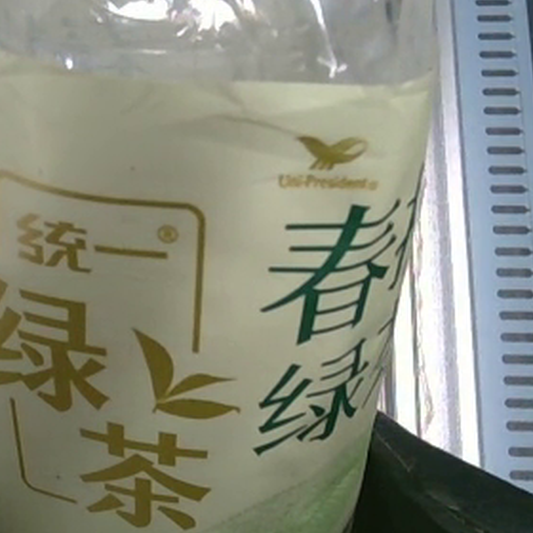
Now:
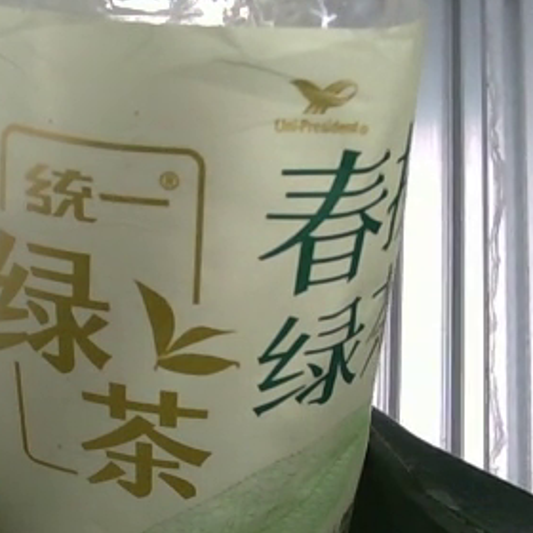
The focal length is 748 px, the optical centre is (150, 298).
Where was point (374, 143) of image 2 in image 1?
moved
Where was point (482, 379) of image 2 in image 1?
[412, 356]
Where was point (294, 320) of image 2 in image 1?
moved
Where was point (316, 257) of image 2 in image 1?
moved
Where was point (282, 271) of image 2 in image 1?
moved
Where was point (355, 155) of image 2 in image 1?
moved
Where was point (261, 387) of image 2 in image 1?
moved
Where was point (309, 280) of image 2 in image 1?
moved
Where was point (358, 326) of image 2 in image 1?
moved
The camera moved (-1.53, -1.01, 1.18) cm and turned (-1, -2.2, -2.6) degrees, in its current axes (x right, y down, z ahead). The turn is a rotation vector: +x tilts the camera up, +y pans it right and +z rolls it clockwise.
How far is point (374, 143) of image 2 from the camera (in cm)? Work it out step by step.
Same point in image 1: it moved, so can't triangulate
Depth ≈ 6.6 cm
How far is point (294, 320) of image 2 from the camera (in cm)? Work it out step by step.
Same point in image 1: it moved, so can't triangulate
Depth ≈ 7.3 cm
